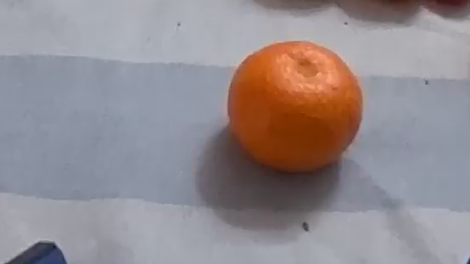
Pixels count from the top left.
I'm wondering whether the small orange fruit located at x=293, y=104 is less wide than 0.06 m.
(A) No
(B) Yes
B

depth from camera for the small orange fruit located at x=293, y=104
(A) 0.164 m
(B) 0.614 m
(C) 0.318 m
A

